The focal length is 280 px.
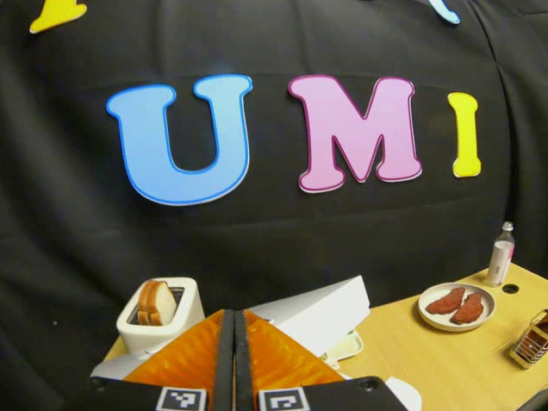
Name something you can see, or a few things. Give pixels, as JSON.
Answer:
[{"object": "toaster", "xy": [152, 338]}]

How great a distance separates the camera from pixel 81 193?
0.501 meters

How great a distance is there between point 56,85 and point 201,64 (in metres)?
0.362

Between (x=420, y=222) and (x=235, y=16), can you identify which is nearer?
(x=235, y=16)

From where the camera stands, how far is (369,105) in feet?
1.948

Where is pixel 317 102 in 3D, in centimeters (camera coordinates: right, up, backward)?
(10.4, 25.8, -57.1)

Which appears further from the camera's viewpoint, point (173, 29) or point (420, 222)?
point (420, 222)

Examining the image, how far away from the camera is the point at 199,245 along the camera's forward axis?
57.5 cm

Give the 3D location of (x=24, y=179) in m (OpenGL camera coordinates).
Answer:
(-0.580, 0.064, -0.448)

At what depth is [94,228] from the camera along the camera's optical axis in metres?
0.518

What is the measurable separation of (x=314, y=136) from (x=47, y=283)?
0.769 m

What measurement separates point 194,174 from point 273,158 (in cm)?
17.4

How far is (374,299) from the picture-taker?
26.49 inches

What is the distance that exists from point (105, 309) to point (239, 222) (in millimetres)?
437

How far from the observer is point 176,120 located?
0.532 meters

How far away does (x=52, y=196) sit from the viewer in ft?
1.572

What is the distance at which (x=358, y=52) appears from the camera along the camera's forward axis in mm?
565
